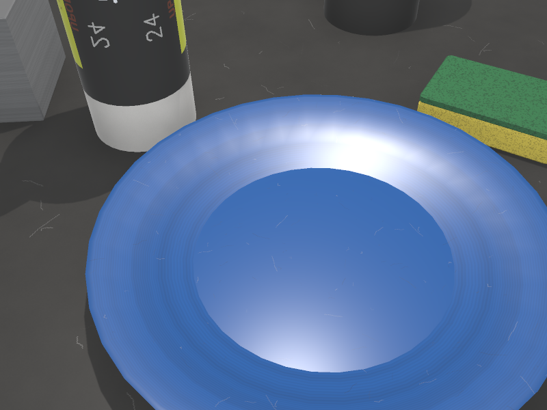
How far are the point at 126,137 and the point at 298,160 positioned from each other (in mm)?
121

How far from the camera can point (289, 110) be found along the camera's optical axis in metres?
0.411

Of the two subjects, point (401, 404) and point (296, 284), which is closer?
point (401, 404)

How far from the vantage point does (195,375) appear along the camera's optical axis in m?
0.277

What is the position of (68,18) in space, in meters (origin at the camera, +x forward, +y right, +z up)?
(0.353, -0.125, 0.113)

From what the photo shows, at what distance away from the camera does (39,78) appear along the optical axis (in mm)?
438

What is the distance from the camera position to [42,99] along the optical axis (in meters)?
0.442

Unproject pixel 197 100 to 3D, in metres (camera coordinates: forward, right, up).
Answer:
(0.457, -0.060, 0.082)

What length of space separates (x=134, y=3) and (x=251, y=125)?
4.40 inches

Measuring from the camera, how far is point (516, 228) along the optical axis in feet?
1.098

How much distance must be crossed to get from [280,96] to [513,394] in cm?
28.3

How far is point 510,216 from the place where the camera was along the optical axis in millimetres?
341

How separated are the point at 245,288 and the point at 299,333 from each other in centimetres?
4.1

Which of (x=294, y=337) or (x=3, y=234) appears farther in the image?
(x=3, y=234)

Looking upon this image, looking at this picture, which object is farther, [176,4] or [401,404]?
[176,4]

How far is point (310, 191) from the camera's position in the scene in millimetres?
378

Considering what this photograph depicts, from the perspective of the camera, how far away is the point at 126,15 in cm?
34.2

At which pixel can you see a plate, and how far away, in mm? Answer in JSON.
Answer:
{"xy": [323, 264], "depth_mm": 336}
